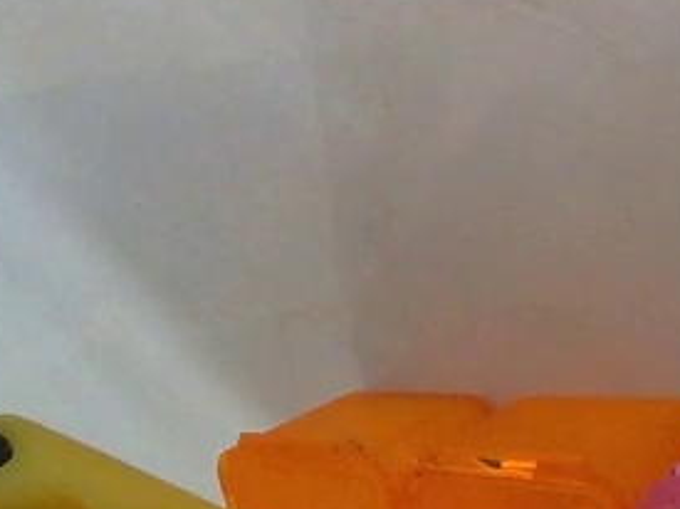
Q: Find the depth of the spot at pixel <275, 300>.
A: 14.4 centimetres
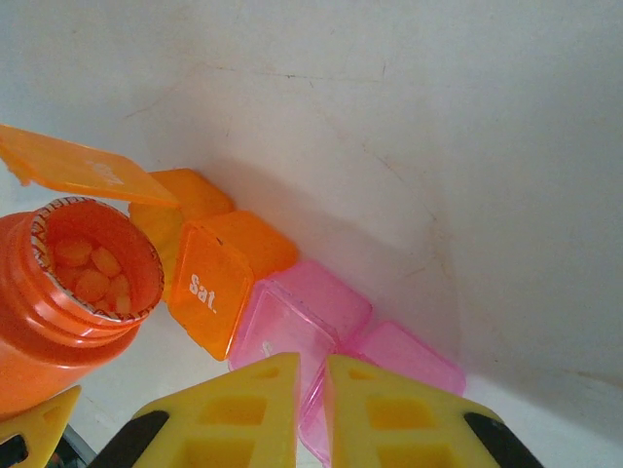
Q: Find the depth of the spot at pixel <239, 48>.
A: 11.0 centimetres
